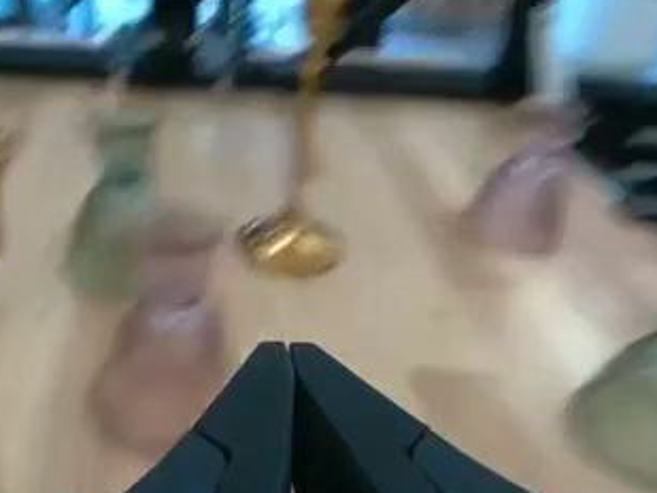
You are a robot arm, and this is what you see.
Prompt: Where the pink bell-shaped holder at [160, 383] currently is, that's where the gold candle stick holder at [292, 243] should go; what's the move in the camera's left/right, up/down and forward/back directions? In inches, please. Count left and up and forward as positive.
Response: [2.7, -2.5, -5.5]

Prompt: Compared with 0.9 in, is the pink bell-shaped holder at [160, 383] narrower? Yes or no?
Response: No

